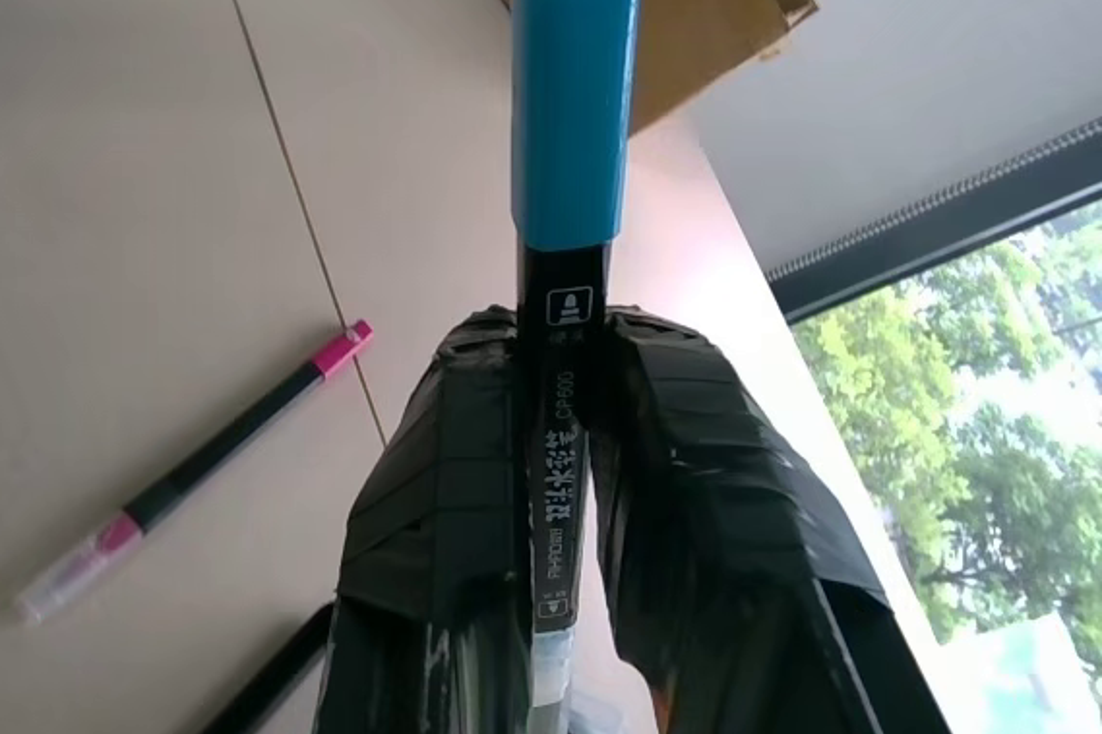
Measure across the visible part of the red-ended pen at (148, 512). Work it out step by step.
Actual span ≈ 14.5 cm
Opposite edges: (23, 615), (371, 330)
Span in pixels = √((371 - 23)² + (615 - 330)²) = 450 px
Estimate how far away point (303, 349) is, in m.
0.29
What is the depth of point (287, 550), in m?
0.25
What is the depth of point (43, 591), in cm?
20.1
